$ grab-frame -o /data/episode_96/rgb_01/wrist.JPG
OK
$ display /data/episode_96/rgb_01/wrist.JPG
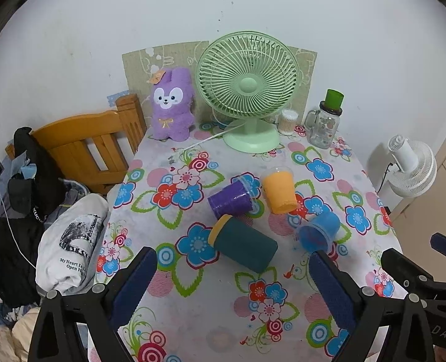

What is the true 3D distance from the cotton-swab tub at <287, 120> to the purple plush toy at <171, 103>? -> ~13.9 inches
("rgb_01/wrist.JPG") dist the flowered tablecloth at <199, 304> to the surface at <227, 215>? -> Approximately 6.5 inches.
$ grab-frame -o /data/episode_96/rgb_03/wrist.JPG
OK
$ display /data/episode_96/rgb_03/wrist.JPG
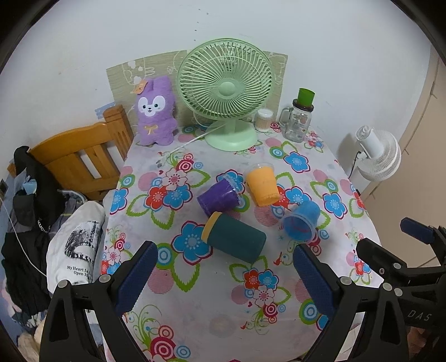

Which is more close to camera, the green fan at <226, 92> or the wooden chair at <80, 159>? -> The green fan, it seems.
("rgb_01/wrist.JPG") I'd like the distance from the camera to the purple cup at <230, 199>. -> I'd say 13.7 inches.
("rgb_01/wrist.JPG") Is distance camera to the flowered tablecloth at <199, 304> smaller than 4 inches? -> Nope.
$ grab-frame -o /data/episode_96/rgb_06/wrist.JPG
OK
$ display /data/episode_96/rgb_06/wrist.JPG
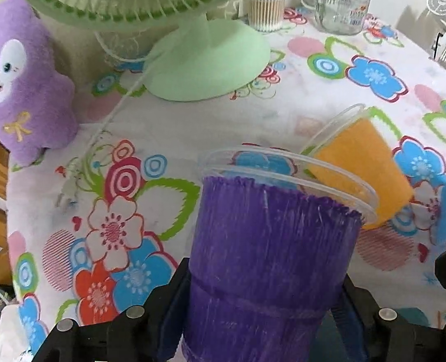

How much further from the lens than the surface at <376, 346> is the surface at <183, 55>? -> Roughly 9.4 inches.
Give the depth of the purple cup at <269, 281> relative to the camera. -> Depth: 2.7 inches.
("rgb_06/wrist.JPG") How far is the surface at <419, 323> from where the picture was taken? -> The surface at <419, 323> sits about 4.3 inches away.
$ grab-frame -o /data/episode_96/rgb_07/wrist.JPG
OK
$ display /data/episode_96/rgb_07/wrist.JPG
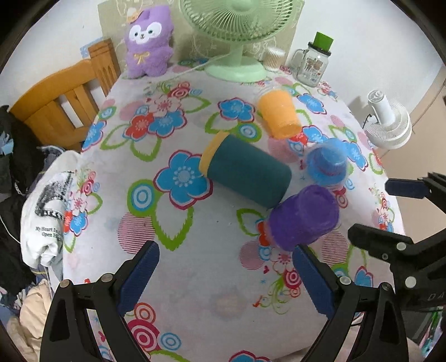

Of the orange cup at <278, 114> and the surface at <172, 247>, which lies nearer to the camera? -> Pretty sure it's the surface at <172, 247>.
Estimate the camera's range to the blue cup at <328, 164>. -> It's roughly 9.1 inches from the lens.
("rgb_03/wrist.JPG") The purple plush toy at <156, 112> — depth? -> 17.4 inches.
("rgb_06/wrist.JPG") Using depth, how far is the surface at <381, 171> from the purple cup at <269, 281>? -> About 5.3 inches, straight-line.
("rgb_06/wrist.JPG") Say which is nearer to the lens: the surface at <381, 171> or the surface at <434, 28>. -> It looks like the surface at <381, 171> is nearer.
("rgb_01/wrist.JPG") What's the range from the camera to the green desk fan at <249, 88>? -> Estimated at 13.6 inches.
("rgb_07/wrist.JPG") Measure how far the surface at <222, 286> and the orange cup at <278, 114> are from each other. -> ~10.6 inches
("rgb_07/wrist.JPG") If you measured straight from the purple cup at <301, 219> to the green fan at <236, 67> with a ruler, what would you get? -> My estimate is 16.4 inches.
